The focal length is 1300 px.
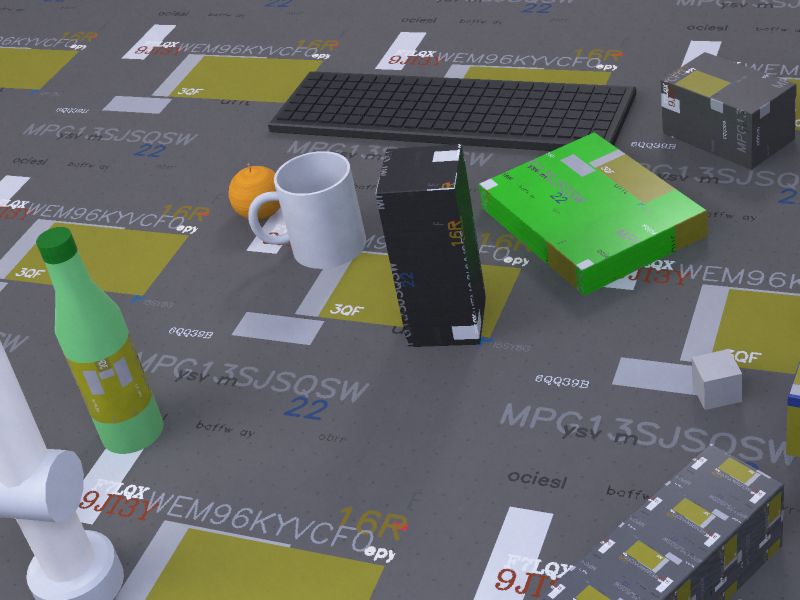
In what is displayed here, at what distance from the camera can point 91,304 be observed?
3.689ft

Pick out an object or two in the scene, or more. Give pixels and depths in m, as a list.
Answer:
- keyboard [453,110]: 1.566 m
- box [593,212]: 1.334 m

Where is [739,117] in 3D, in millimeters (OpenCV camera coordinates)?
(359, -193, 1375)

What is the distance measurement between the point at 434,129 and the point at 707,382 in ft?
1.813

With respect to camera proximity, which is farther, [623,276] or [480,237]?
[480,237]

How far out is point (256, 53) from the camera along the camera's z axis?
1.802m

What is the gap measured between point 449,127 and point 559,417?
1.621ft

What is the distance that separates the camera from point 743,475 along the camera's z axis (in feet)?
3.217

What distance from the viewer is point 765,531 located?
979mm

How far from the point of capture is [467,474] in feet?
3.692

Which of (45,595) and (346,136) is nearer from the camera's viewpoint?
(45,595)

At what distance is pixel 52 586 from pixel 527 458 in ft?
1.346

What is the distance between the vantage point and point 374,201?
1473 mm

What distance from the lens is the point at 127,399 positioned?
118.0cm

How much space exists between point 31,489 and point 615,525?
461mm

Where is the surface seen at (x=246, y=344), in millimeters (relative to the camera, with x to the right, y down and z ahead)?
(-155, 45, 1312)

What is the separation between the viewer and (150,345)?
4.384ft

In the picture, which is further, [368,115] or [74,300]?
[368,115]
